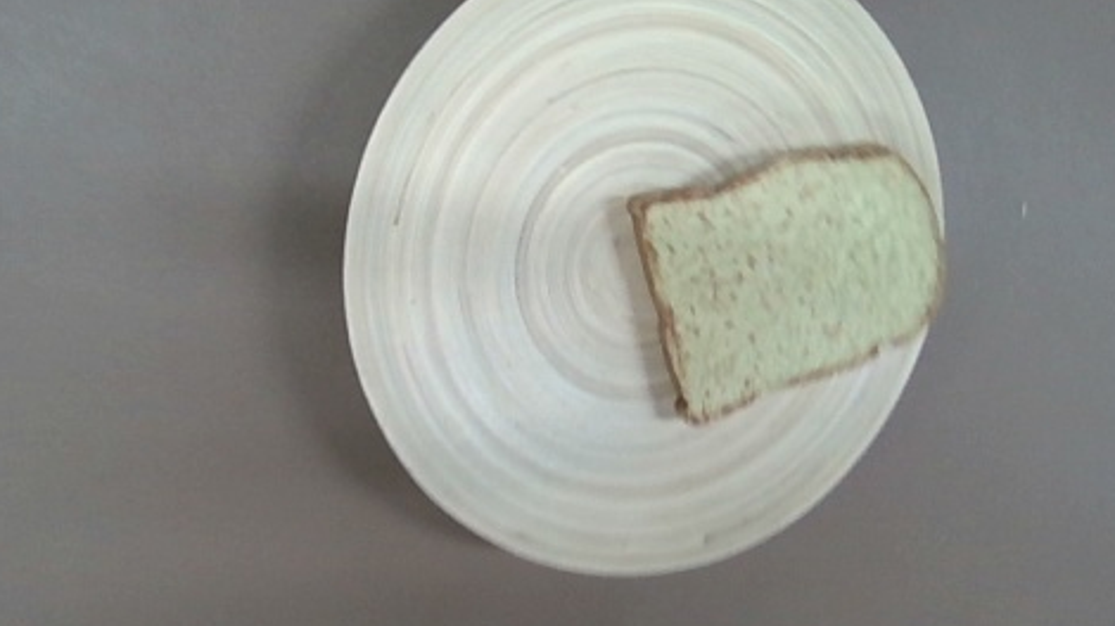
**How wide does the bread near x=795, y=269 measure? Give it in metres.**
0.145 m or so.

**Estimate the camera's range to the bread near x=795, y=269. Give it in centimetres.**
45.7 cm, roughly.

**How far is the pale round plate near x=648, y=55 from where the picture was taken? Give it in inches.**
That's 16.7 in.

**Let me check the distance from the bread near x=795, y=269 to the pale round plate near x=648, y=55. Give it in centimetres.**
That's roughly 12.5 cm.

